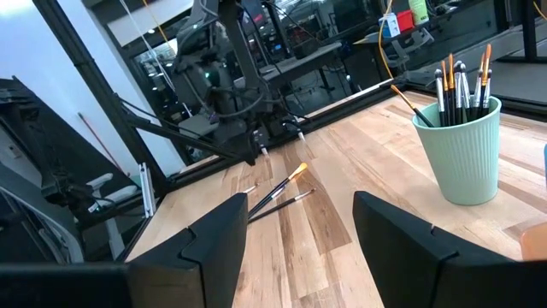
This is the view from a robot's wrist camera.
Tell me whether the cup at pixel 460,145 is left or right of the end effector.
right
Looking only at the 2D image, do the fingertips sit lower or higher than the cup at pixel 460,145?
lower
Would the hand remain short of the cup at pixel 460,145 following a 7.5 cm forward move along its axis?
yes
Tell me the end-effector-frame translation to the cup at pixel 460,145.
right 16.9 cm, down 3.4 cm, forward 16.8 cm
